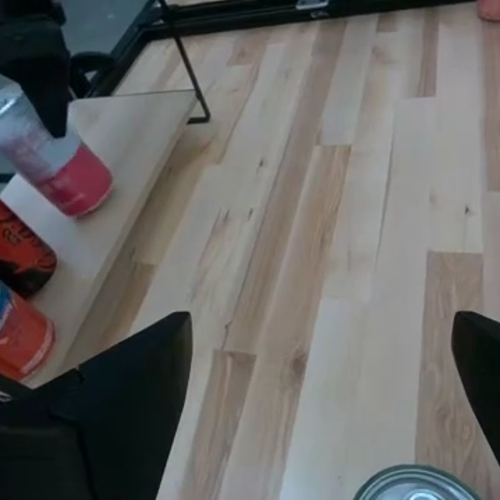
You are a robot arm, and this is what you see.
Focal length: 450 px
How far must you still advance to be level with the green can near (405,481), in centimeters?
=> 5 cm.
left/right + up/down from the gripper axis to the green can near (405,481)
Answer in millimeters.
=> Right by 43 mm and down by 102 mm.
